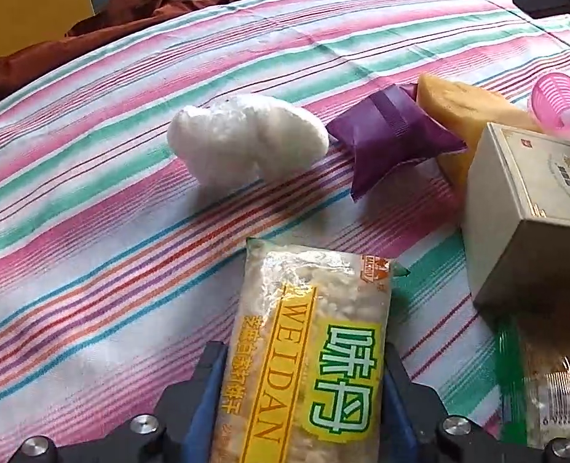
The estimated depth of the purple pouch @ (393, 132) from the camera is 6 inches.
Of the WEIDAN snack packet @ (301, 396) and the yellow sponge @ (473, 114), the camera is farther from the yellow sponge.
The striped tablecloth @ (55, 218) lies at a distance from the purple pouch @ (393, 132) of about 7 inches.
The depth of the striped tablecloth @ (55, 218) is 7 inches.
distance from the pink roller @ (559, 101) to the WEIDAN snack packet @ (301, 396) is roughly 7 inches
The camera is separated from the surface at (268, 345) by 4 inches.
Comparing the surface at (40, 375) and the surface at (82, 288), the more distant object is the surface at (82, 288).
